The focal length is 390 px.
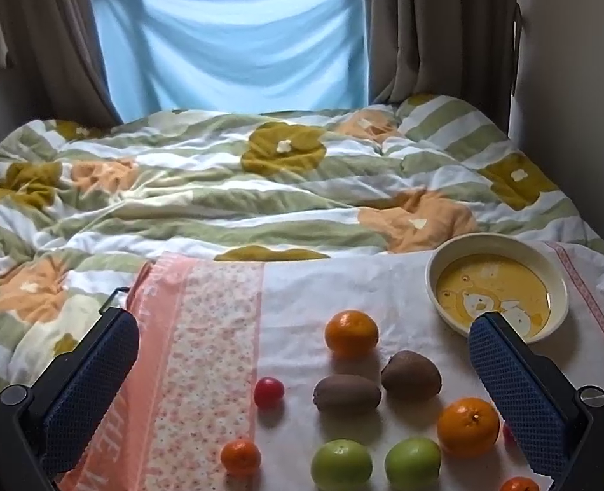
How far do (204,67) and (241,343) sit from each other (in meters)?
1.381

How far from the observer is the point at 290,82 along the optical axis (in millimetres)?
1536

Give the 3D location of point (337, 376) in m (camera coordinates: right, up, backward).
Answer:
(0.035, -0.131, -0.374)

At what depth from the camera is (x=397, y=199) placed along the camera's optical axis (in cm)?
95.0

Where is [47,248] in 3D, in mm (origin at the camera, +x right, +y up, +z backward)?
(-678, -28, -887)

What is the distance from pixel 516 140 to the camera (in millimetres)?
1392

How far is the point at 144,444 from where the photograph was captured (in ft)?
1.134

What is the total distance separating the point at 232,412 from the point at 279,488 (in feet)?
0.322

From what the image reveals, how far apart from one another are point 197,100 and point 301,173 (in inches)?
31.89

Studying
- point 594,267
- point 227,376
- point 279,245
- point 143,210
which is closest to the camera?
point 227,376

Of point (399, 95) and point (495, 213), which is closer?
point (495, 213)

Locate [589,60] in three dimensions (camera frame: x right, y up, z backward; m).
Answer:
(0.877, 0.528, -0.846)

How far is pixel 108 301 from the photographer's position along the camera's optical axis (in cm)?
74.9

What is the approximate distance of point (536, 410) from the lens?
0.230 ft

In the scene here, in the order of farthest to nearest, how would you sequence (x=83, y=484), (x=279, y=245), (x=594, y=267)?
(x=279, y=245) → (x=594, y=267) → (x=83, y=484)

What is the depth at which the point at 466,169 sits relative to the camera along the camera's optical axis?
38.33 inches

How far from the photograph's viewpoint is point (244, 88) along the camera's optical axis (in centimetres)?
153.9

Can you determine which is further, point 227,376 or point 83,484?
point 227,376

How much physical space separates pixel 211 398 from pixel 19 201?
2.998 ft

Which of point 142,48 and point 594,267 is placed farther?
point 142,48

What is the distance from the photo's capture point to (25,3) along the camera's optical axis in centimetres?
101.7

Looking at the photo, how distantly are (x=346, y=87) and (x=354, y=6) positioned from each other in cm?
35.1

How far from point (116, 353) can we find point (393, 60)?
1.415 metres
